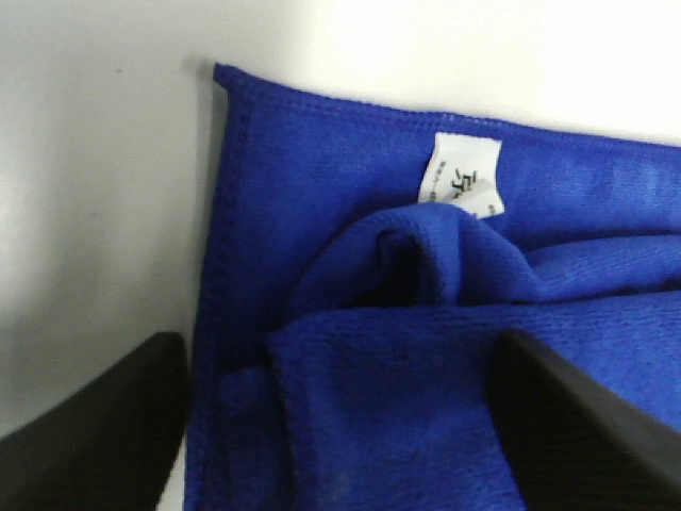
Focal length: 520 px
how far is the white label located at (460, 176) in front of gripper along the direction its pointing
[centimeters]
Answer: 4.8 cm in the pointing direction.
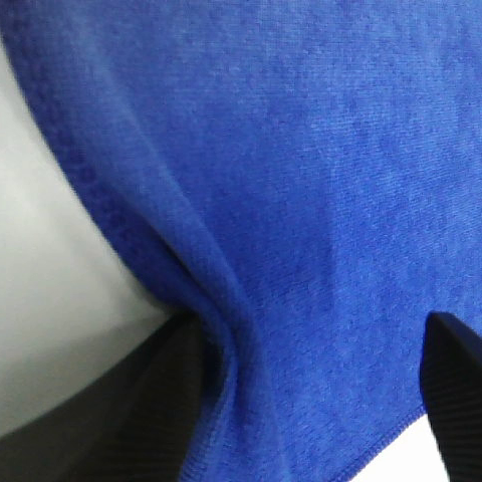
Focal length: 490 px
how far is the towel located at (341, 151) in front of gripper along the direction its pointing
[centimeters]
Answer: 5.1 cm in the pointing direction.
